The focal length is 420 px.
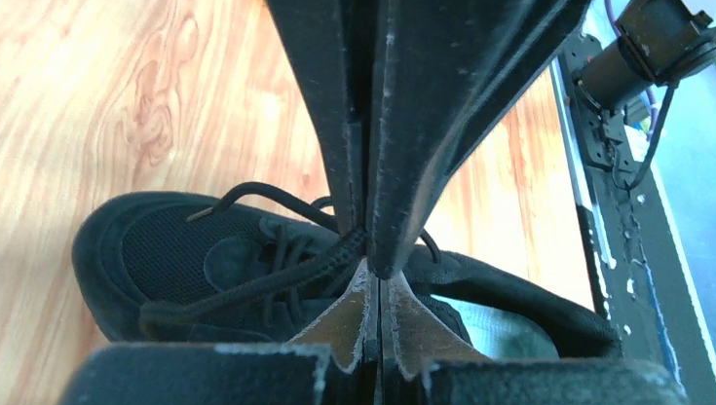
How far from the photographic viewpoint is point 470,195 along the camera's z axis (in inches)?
13.97

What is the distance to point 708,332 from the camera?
0.382m

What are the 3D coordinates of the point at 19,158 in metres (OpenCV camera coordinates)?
(-0.193, -0.025, 0.252)

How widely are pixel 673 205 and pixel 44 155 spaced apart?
22.46 inches

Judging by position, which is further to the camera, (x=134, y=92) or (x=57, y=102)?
(x=134, y=92)

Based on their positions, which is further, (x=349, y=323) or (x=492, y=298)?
(x=492, y=298)

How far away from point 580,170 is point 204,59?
0.363m

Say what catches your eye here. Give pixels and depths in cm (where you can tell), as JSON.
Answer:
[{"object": "black lace", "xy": [296, 275]}, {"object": "shoe", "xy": [159, 259], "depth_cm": 19.3}]

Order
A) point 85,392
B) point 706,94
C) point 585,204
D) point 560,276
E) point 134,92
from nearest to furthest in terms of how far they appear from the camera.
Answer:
point 85,392
point 134,92
point 560,276
point 585,204
point 706,94

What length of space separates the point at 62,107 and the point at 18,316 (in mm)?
128

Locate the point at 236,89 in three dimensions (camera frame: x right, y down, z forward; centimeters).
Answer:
(-9.0, -8.4, 32.1)

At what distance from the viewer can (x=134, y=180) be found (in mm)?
268

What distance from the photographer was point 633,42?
40.0cm

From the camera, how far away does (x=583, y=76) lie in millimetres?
456

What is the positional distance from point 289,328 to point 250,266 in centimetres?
3.4

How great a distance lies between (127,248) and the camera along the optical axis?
193 millimetres

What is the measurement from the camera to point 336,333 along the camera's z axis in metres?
0.083

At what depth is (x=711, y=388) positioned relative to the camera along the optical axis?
1.157 ft
